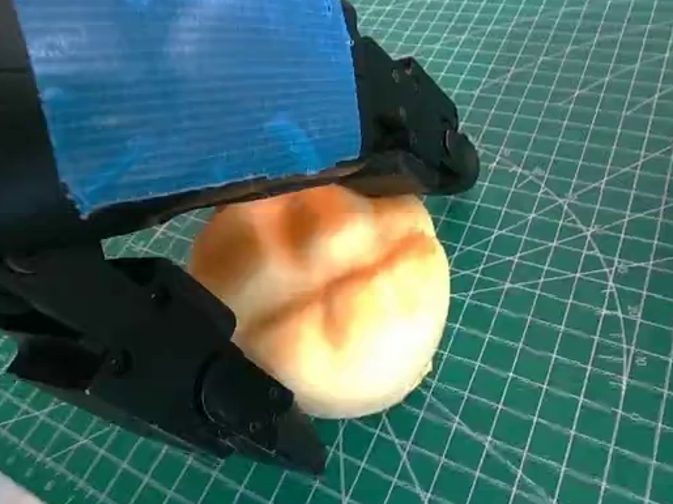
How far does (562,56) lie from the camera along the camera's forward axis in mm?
212

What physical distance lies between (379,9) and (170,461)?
23.2cm

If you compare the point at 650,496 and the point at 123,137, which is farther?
the point at 650,496

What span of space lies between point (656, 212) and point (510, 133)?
60 mm

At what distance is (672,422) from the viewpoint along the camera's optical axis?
0.406ft

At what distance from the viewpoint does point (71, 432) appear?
0.17 metres

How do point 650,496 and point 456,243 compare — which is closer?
point 650,496

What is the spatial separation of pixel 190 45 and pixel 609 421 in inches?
5.06

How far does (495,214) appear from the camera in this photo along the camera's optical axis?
0.17 metres

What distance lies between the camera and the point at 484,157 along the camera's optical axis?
0.19 metres

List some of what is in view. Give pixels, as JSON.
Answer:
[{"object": "round bread roll", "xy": [327, 300]}]

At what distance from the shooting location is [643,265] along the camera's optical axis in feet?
0.49

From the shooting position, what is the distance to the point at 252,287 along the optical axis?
129 mm

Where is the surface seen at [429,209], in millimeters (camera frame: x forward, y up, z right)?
(182, 15, 33)

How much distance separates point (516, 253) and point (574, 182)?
0.04m

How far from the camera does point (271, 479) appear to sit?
141 millimetres

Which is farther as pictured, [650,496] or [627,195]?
[627,195]

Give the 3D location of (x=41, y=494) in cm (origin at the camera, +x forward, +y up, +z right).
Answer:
(15.5, -7.3, -8.8)
